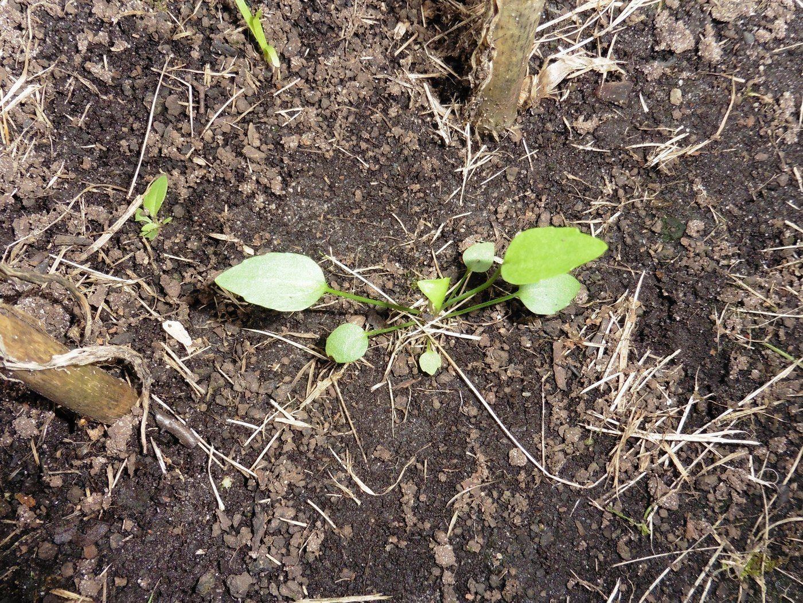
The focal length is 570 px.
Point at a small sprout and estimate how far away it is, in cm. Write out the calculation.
Position in the image: (518, 269)
Edge pixels: (222, 288), (604, 249)
Span in pixels = √((604 - 222)² + (288 - 249)²) = 384 px
True span ≈ 9.7 cm
Distance from the camera = focal length × true span / span in pixels = 570 × 9.7 / 384 = 14.4 cm
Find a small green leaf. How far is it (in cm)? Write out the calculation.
Position in the image: (276, 281)
Edge pixels: (216, 278), (325, 283)
Span in pixels = √((325 - 216)² + (283 - 278)²) = 109 px
True span ≈ 2.7 cm
Distance from the camera = focal length × true span / span in pixels = 570 × 2.7 / 109 = 14.1 cm
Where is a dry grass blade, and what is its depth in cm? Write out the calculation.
Position in the image: (563, 73)
Edge pixels: (522, 92), (618, 61)
Span in pixels = √((618 - 522)² + (92 - 61)²) = 101 px
True span ≈ 3.1 cm
Distance from the camera = focal length × true span / span in pixels = 570 × 3.1 / 101 = 17.5 cm
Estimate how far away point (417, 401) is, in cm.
16.5
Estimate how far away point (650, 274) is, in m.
0.17
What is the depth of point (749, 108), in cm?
17.4
